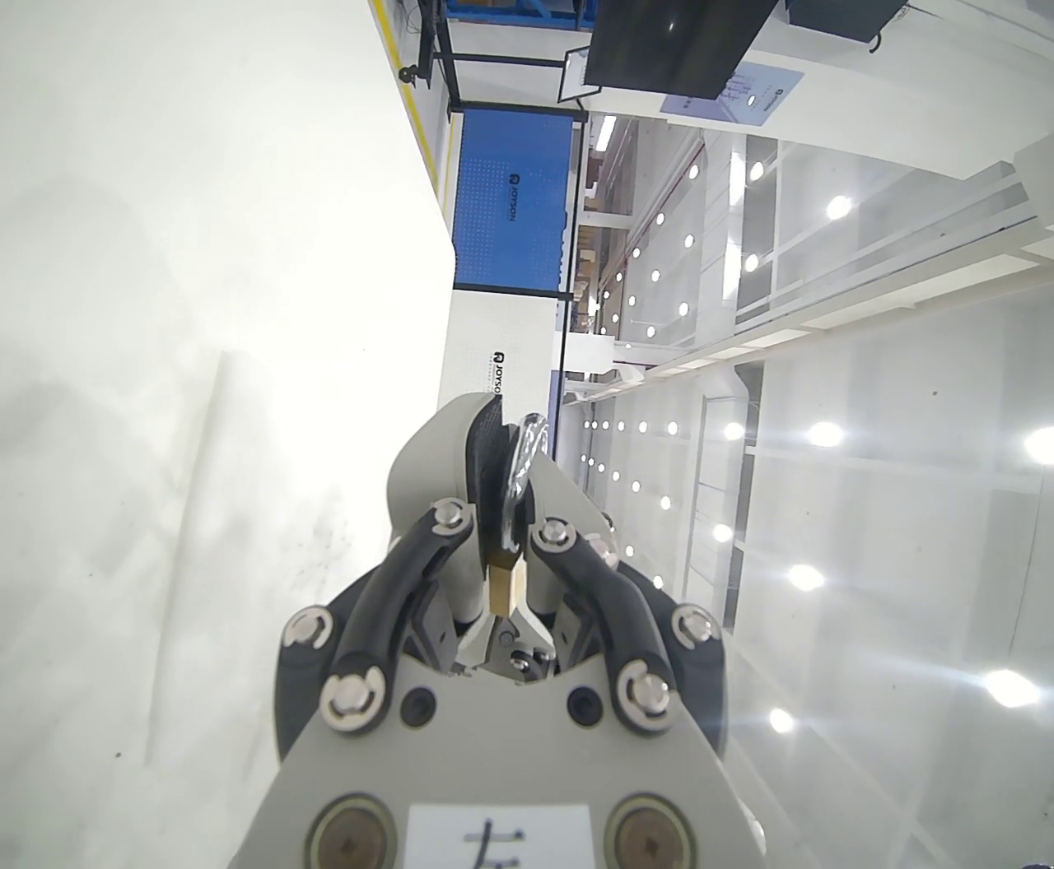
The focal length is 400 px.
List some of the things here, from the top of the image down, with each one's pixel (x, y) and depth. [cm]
1. black monitor: [682, 48], 188.3 cm
2. blue partition panel: [510, 216], 311.7 cm
3. white partition panel: [501, 343], 317.7 cm

